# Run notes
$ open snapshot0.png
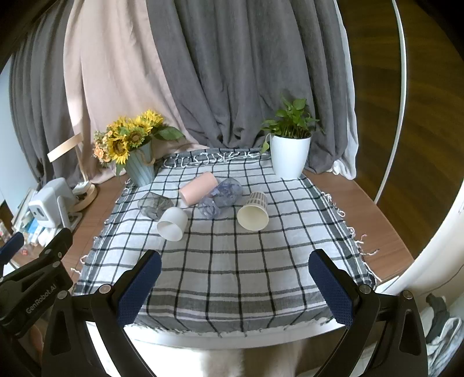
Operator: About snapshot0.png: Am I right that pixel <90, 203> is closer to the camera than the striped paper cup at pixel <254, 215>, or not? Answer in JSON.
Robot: {"value": false}
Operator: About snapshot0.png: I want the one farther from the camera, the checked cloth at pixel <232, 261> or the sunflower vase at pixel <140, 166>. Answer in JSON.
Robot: {"value": "sunflower vase"}
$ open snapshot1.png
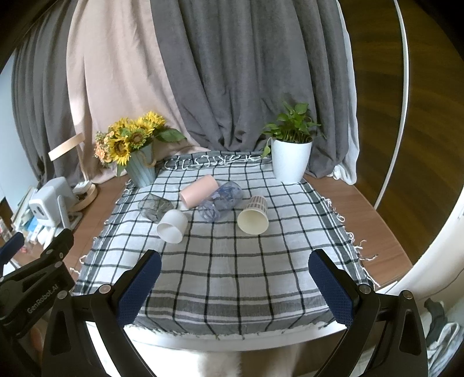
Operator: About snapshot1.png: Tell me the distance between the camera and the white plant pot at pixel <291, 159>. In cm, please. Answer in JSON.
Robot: {"value_cm": 54.5}
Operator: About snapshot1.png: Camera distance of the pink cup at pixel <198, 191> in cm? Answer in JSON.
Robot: {"value_cm": 50.3}
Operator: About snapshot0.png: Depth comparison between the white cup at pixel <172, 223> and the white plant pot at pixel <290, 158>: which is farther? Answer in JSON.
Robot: {"value": "white plant pot"}
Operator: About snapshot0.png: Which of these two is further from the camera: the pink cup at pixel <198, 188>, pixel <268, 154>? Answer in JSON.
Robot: {"value": "pixel <268, 154>"}
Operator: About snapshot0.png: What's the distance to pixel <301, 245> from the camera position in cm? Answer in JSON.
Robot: {"value_cm": 38.3}
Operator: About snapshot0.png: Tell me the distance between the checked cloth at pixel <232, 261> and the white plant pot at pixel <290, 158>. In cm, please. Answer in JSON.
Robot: {"value_cm": 37.0}
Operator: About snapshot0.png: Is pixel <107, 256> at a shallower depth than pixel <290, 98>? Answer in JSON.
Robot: {"value": true}
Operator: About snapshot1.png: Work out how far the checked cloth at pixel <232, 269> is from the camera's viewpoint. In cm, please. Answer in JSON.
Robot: {"value_cm": 35.5}
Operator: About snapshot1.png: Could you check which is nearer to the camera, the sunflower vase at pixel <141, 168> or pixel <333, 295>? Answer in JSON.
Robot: {"value": "pixel <333, 295>"}
